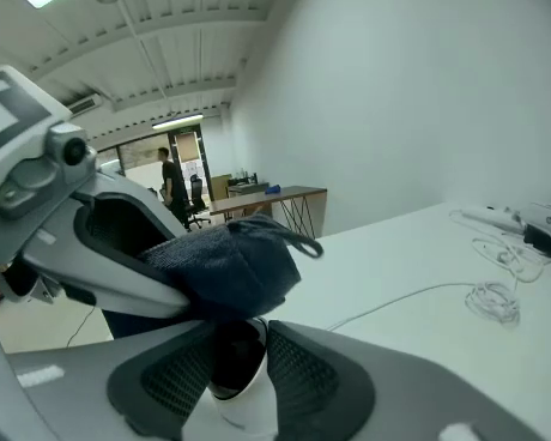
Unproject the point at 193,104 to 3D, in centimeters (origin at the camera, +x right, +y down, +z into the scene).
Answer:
(-172.5, -261.4, 343.4)

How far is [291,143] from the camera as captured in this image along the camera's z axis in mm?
1866

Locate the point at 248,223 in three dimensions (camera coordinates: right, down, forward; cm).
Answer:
(-1.6, 0.2, 10.8)

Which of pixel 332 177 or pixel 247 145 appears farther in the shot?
pixel 247 145

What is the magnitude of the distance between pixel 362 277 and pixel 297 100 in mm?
1737

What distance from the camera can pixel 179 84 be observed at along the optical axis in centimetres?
259.3

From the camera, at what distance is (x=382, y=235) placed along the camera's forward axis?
0.472 m

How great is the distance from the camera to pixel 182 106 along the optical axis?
331.6cm

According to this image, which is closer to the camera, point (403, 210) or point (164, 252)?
point (164, 252)

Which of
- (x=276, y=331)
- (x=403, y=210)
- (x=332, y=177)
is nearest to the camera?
(x=276, y=331)

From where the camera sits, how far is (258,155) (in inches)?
112.07

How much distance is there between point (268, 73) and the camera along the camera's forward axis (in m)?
1.862

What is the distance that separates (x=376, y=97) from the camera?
86.7 cm

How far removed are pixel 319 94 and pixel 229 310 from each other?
1621 millimetres

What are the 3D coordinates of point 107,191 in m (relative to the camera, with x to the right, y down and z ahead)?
(-0.111, -0.022, 0.091)

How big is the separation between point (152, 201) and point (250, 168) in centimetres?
341.0

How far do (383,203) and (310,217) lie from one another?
2.826 ft

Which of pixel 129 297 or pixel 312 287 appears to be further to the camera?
pixel 312 287

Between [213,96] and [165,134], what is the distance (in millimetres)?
1464

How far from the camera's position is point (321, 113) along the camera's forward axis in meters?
1.334

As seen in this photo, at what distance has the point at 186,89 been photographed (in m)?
2.684

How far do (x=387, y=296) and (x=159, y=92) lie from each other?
4.022 m

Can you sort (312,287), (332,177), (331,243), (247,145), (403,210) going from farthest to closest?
(247,145) → (332,177) → (403,210) → (331,243) → (312,287)
